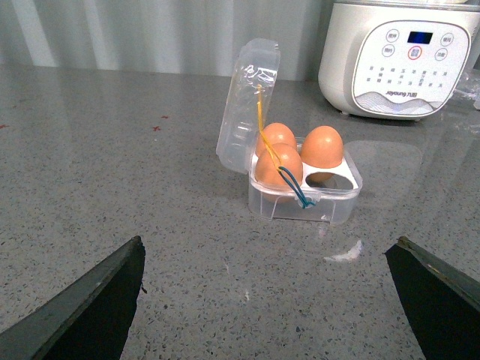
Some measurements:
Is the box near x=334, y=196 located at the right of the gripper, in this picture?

yes

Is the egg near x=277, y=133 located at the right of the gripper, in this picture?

yes

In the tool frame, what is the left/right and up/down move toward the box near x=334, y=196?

right: 6.9 cm and down: 6.3 cm

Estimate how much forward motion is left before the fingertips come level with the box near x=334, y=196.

13.1 cm

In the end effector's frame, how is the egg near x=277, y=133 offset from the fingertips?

right: 2.8 cm, down: 3.1 cm and forward: 19.6 cm

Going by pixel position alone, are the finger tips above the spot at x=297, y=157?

no

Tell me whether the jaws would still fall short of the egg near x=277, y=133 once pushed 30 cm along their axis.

no

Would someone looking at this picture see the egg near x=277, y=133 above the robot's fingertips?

yes

